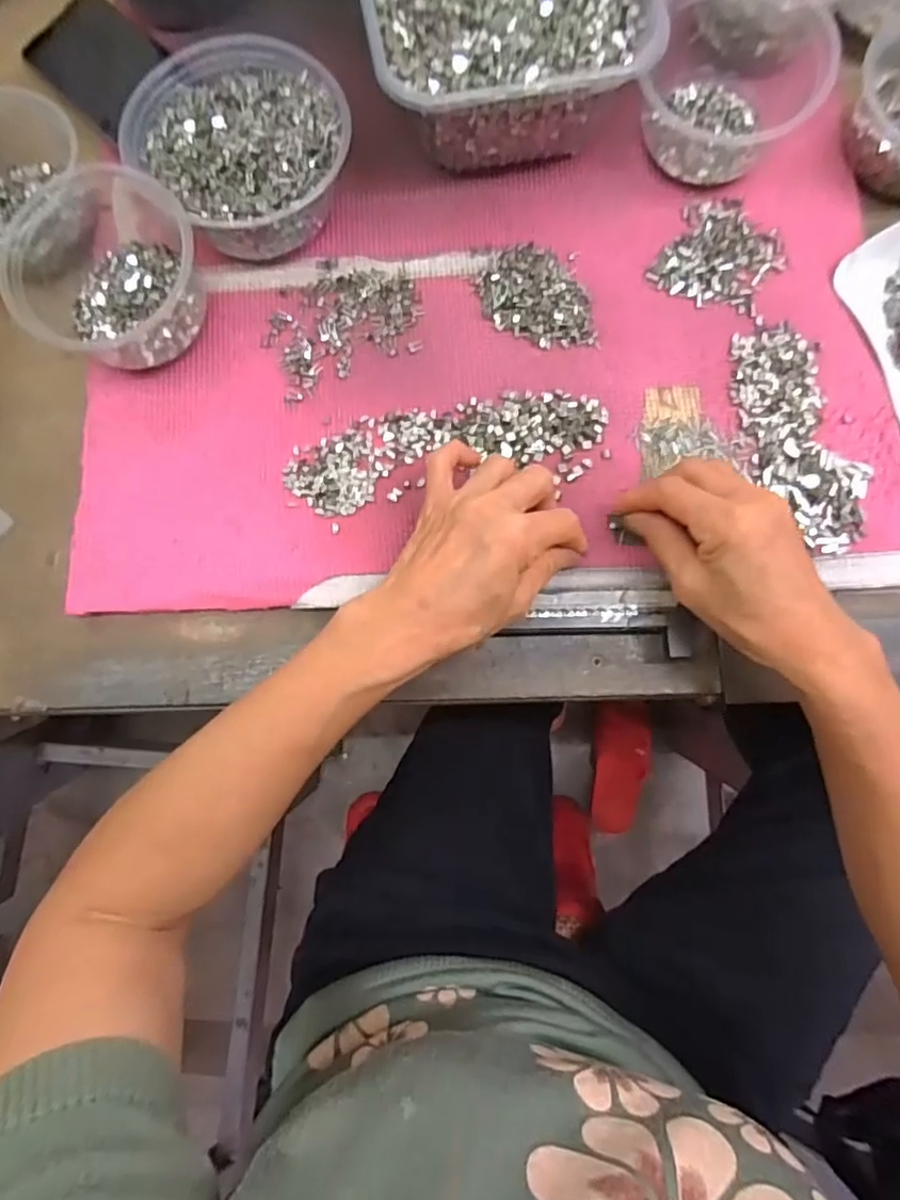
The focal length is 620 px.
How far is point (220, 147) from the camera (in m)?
0.376
